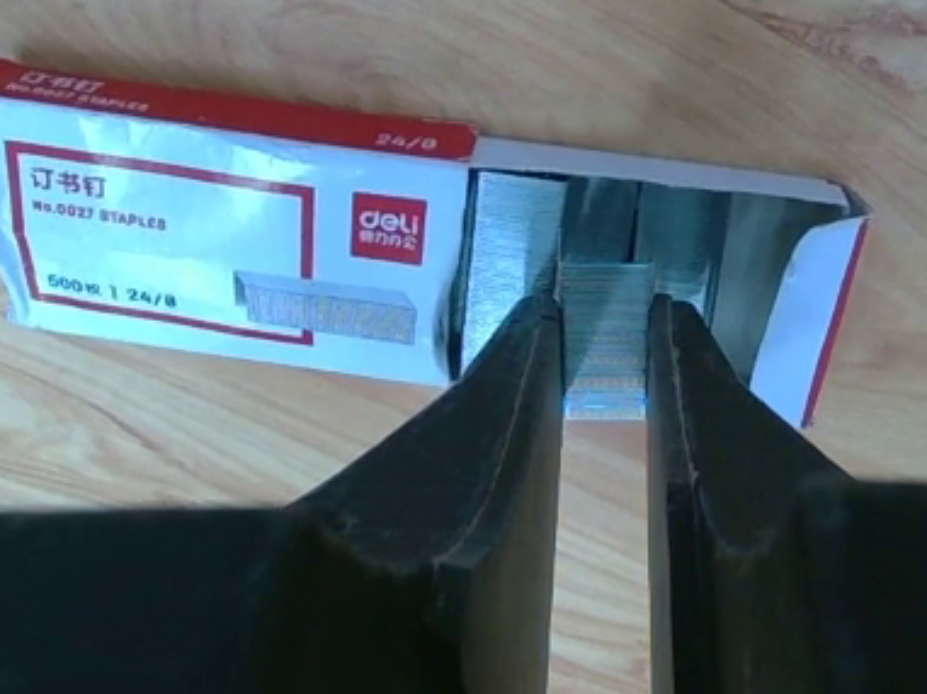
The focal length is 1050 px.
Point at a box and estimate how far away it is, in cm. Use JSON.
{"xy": [241, 226], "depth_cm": 14.3}
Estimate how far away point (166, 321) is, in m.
0.152
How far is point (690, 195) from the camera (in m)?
0.145
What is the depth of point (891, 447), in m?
0.170
